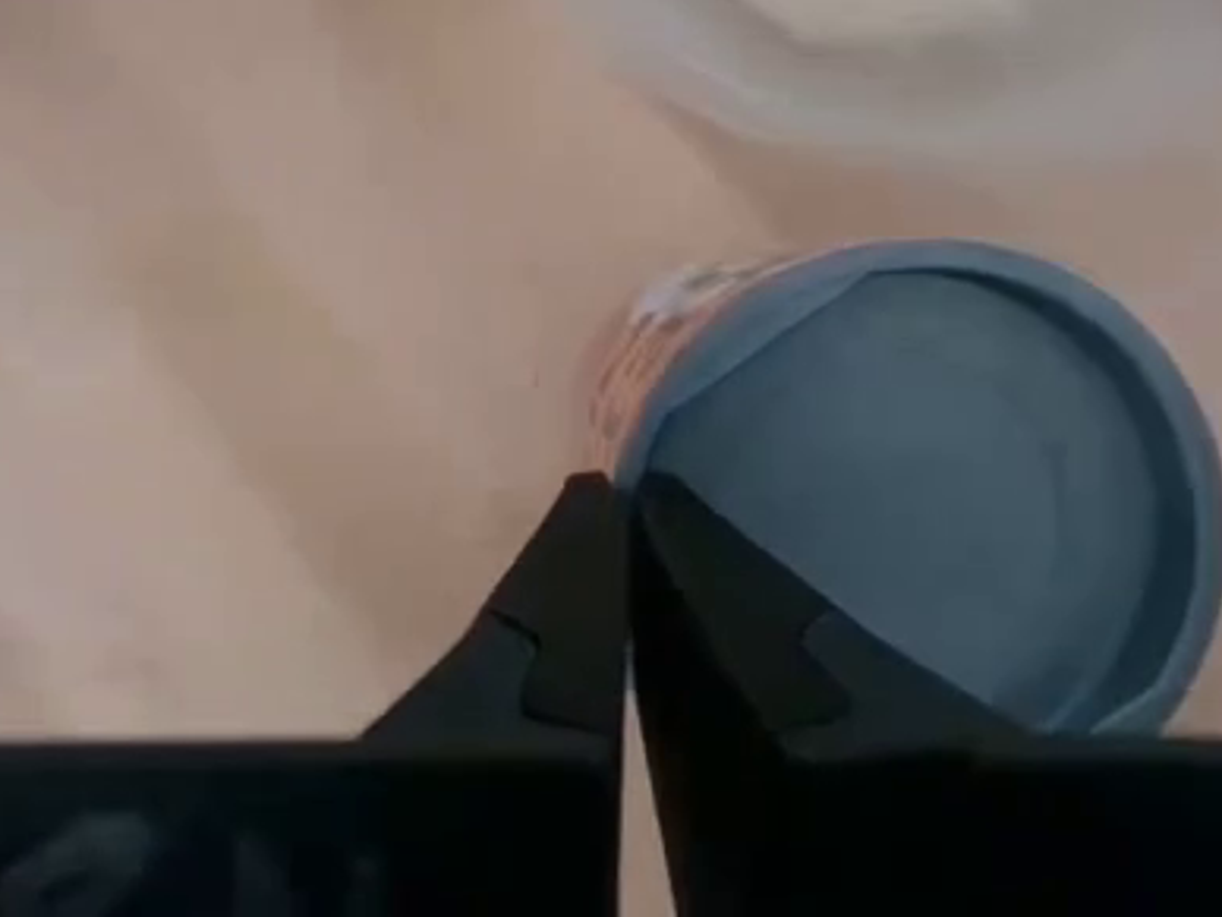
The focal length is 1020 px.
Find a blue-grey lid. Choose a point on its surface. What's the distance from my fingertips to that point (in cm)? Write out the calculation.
Where the fingertips would meet: pixel (640, 523), depth ≈ 10.9 cm
Blue-grey lid: pixel (927, 414), depth ≈ 11.5 cm
Forward = object depth − fingertip depth = 11.5 − 10.9 = 0.6 cm
Right of the fingertips ≈ 3.3 cm
Down from the fingertips ≈ -1.1 cm
Distance = √(forward² + right² + down²) = √(0.6² + 3.3² + (-1.1)²) = 3.5 cm
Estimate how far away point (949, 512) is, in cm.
11.5
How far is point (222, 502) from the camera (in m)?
0.269
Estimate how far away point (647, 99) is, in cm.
23.4
